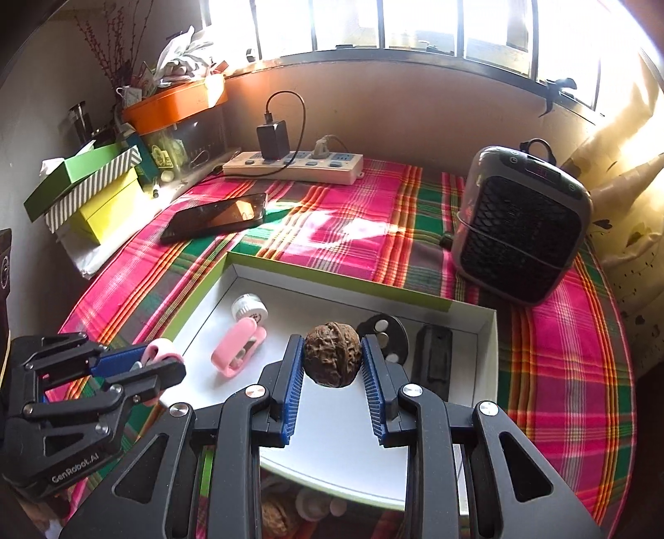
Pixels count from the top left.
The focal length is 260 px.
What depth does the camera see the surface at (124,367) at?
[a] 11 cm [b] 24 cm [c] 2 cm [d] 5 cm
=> a
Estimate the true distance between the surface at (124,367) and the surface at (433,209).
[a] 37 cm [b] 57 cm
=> a
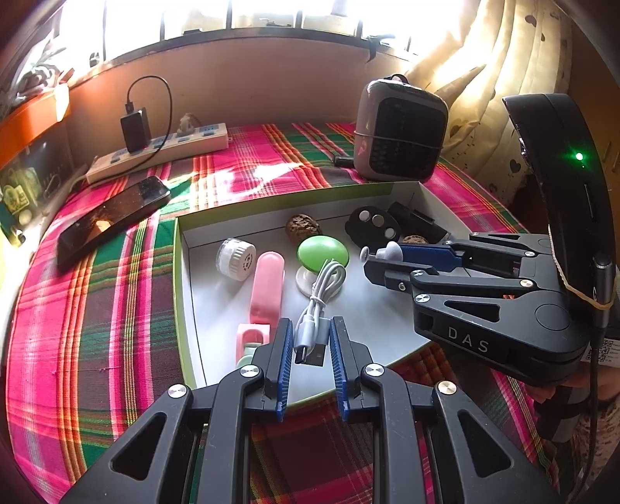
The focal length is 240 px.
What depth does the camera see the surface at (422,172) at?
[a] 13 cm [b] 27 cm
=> b
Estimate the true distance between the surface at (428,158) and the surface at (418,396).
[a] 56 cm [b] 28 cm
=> b
